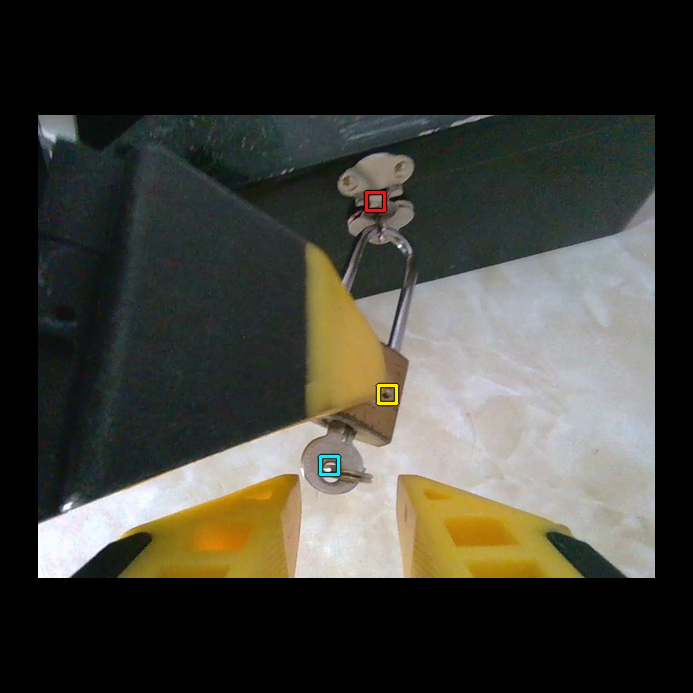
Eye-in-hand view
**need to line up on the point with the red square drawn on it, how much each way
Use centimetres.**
0.9 to the right; 6.3 up

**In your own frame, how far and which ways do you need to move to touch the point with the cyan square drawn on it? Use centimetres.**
0.5 to the left; 0.6 up; 0.3 forward

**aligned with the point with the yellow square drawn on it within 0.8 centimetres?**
No.

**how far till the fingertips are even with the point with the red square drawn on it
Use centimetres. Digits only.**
6.0

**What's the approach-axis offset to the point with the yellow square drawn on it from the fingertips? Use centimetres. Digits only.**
1.8

